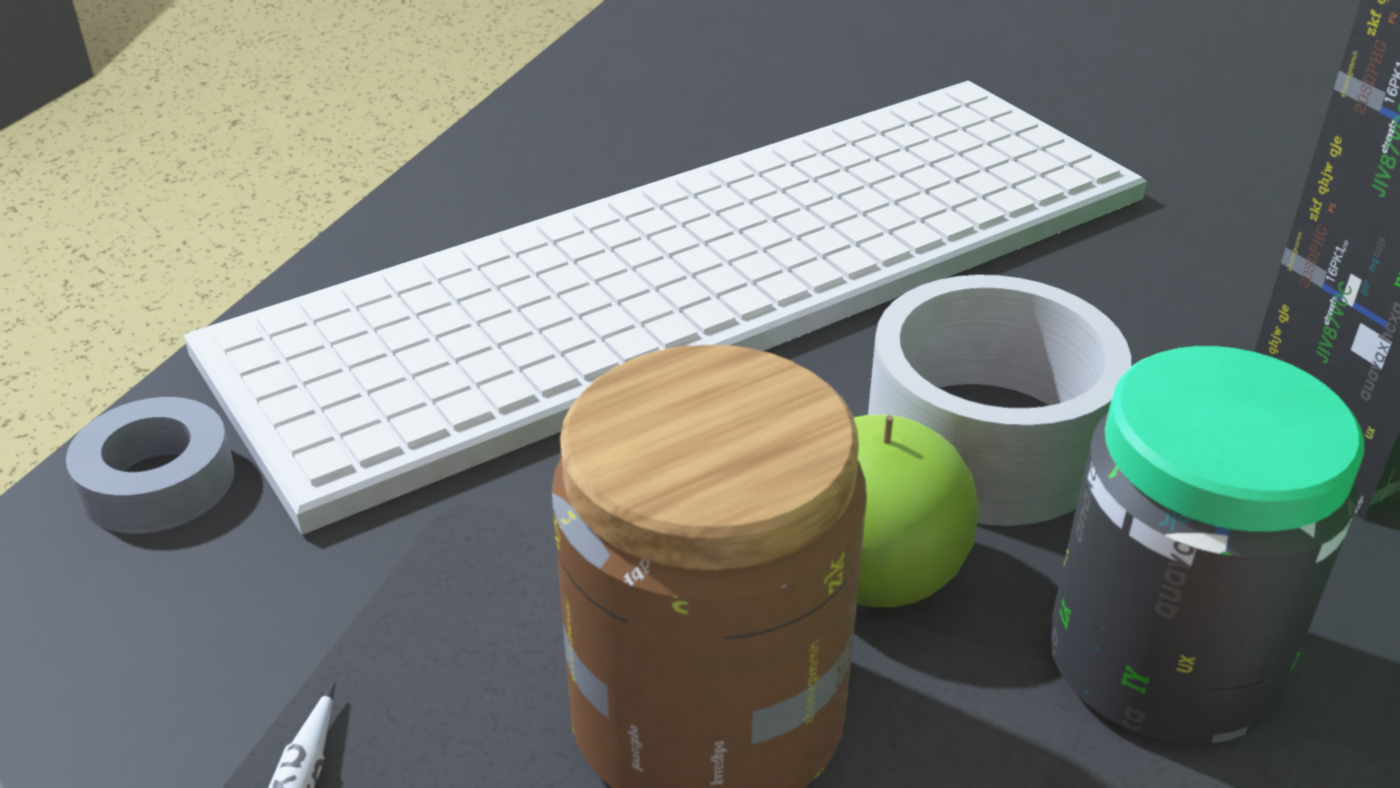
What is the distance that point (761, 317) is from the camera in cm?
60.1

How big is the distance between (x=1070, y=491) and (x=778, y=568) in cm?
19.6

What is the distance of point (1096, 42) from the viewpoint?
849 millimetres

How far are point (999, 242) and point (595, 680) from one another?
34.1 centimetres

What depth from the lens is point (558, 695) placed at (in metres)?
0.458

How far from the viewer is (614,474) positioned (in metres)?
0.365

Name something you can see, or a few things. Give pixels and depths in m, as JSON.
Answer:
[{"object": "keyboard", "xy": [633, 286], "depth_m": 0.614}]

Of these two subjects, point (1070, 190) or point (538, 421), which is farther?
point (1070, 190)

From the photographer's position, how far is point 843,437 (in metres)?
0.376

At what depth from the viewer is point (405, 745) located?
443 mm

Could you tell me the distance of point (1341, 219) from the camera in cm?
49.0

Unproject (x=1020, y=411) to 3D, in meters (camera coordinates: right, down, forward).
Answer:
(0.112, 0.006, 0.497)

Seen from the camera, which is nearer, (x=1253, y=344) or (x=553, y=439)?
(x=553, y=439)

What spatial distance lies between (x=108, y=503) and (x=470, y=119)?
1.096 ft

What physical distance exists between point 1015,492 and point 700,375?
166mm

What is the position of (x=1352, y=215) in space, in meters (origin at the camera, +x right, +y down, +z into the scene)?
(0.223, -0.061, 0.486)

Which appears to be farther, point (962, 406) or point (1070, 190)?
point (1070, 190)

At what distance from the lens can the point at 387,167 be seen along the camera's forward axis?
7.604ft
